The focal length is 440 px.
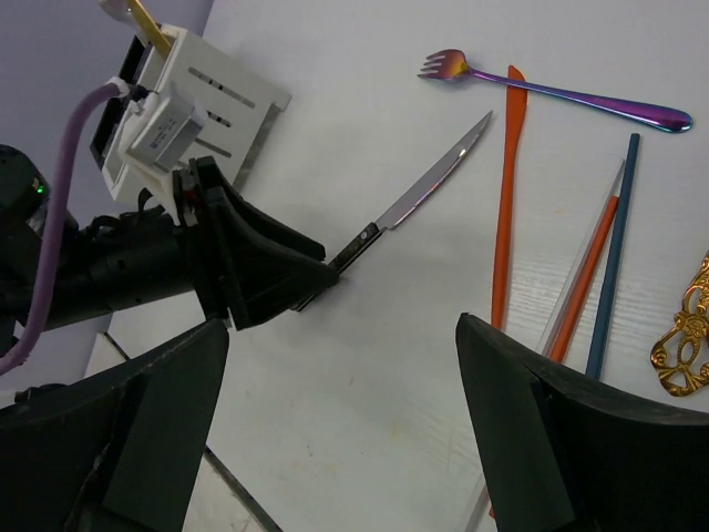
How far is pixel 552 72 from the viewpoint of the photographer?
11.02 inches

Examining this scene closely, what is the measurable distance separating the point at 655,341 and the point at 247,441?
34.3cm

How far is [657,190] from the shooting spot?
0.730 feet

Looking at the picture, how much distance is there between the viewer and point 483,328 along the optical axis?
12.7 cm

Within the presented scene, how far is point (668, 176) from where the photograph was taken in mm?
220

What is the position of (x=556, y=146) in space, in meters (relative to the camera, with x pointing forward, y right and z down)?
(0.266, 0.122, -0.075)

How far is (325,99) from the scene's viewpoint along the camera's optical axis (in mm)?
454

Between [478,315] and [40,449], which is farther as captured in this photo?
[478,315]

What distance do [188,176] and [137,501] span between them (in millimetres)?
233

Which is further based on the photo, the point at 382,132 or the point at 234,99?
the point at 234,99

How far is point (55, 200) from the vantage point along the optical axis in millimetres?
226

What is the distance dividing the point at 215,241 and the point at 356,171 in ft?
0.540

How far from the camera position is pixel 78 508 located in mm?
71

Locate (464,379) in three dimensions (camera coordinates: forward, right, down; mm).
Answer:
(139, 34, 35)

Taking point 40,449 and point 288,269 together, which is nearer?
point 40,449

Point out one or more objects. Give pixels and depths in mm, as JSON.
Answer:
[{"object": "gold fork", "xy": [688, 333], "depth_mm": 196}, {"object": "blue stick", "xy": [615, 255], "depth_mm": 227}, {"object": "orange stick", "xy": [507, 200], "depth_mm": 278}, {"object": "purple fork", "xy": [554, 95], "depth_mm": 275}]

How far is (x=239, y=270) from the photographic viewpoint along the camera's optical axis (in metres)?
0.292

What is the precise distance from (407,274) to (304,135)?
8.77 inches
